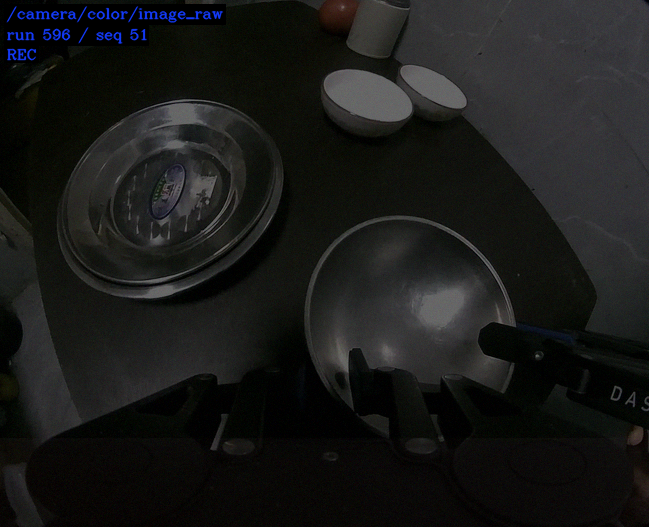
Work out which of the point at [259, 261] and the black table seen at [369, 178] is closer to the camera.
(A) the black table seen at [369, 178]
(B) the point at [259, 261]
B
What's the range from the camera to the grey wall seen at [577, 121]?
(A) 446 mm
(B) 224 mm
B
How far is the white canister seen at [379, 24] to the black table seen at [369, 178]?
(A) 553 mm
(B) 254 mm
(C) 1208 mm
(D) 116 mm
B
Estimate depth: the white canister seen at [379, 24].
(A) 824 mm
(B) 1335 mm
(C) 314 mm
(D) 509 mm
C
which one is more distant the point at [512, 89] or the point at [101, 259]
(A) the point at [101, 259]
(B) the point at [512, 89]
B
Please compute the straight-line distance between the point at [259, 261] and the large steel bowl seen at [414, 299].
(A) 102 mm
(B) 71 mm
A
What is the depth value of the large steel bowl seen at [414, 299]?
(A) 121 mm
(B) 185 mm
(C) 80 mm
B
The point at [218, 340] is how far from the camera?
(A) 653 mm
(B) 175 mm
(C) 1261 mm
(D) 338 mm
B
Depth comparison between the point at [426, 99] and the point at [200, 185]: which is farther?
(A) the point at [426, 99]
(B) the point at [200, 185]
A
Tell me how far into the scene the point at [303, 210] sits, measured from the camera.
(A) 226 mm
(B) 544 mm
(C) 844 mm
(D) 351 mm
A
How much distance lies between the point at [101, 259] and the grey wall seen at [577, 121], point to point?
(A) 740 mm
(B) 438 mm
B
